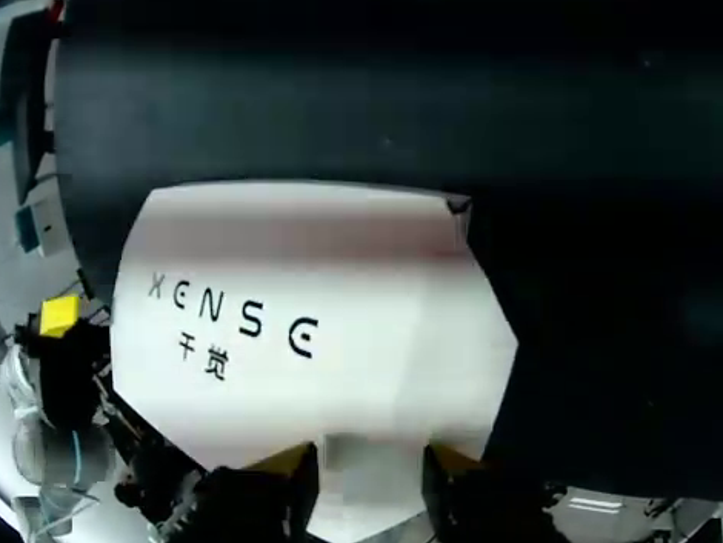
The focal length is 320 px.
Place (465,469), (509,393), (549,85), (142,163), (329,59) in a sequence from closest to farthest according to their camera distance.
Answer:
(465,469)
(549,85)
(329,59)
(509,393)
(142,163)

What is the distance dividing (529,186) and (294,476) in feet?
0.461

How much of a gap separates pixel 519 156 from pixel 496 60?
0.147 feet

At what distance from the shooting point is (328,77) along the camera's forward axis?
0.146m

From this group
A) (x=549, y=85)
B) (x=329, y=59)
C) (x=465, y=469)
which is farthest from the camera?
(x=329, y=59)

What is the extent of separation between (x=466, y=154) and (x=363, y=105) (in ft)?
0.181

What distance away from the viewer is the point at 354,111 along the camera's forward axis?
148 mm

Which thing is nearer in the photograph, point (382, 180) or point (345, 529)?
point (345, 529)

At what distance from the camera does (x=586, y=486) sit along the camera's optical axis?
15.7cm

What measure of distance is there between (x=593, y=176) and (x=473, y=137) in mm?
55

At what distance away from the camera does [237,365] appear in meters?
0.143

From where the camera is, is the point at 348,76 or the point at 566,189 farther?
the point at 348,76

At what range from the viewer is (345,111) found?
150 mm

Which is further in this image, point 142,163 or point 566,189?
point 142,163

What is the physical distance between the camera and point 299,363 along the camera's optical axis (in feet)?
0.426

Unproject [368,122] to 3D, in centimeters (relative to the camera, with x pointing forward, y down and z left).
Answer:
(14.7, -7.4, -0.3)

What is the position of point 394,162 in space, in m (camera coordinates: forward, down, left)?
(0.149, -0.053, -0.016)

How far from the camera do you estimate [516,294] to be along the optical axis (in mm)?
144

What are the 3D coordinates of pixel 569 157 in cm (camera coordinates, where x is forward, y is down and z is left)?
(11.0, -5.2, -8.7)

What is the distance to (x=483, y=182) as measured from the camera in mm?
133

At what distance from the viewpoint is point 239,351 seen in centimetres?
14.3

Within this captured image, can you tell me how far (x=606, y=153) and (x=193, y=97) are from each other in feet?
0.828

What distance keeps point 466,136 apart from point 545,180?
0.039 m
